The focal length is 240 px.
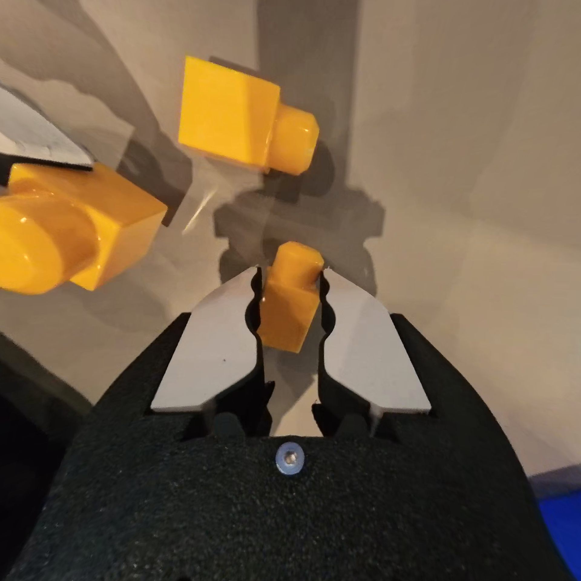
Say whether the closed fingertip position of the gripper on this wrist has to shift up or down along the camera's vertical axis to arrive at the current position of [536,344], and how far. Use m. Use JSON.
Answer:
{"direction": "down", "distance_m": 0.049}

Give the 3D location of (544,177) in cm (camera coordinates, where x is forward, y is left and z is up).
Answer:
(14.0, -14.6, 6.5)

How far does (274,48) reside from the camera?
119mm

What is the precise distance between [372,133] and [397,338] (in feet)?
0.372

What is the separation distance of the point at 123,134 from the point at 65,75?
0.034m

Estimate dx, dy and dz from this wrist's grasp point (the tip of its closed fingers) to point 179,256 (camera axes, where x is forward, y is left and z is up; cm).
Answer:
(1.1, 7.0, 1.1)

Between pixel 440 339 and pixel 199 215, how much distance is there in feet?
0.601

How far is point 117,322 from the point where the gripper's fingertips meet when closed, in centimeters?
12.8

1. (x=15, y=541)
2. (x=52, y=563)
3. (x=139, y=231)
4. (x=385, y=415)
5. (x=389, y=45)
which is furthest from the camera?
(x=15, y=541)

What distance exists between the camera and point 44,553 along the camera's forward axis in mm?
40

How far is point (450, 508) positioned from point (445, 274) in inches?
5.79

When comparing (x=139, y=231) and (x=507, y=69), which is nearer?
(x=139, y=231)

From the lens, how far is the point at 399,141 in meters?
0.133

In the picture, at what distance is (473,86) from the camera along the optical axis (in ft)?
0.410

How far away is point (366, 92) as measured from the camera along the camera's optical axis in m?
0.126

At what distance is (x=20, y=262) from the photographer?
64mm

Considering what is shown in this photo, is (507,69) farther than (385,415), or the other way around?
(507,69)

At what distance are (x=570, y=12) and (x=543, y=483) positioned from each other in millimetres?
346

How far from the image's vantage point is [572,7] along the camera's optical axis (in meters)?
0.115

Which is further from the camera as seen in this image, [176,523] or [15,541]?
[15,541]

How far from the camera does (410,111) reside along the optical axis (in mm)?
129

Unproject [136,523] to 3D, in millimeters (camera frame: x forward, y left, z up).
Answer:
(40, 25, -39)

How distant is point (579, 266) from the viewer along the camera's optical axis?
158mm

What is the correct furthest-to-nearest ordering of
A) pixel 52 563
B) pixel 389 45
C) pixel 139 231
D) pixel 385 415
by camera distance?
1. pixel 389 45
2. pixel 139 231
3. pixel 385 415
4. pixel 52 563

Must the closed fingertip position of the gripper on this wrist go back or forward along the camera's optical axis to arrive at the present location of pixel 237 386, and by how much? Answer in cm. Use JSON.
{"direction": "back", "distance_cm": 7.7}

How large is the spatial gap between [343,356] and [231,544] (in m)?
0.049

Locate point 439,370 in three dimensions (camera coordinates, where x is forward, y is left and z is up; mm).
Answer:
(71, -43, -23)
